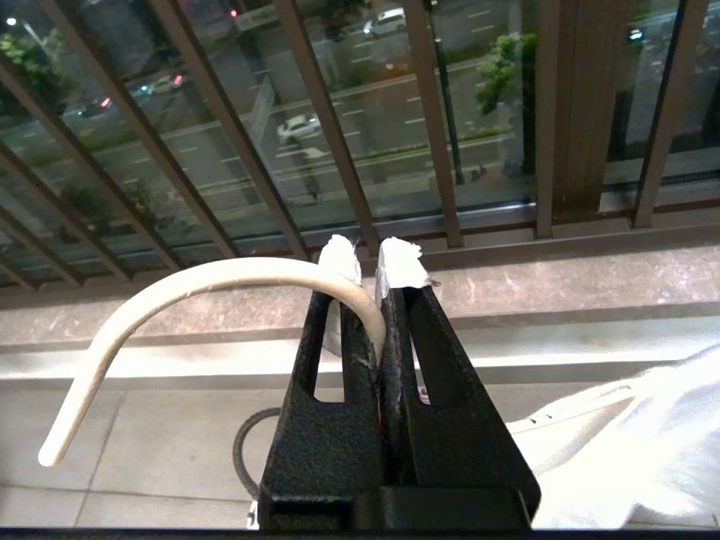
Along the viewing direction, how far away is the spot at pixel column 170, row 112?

631 millimeters.

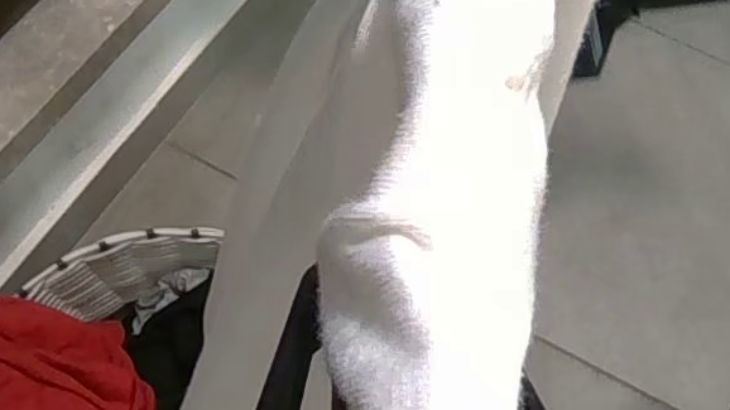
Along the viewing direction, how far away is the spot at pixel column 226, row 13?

1193 millimeters.

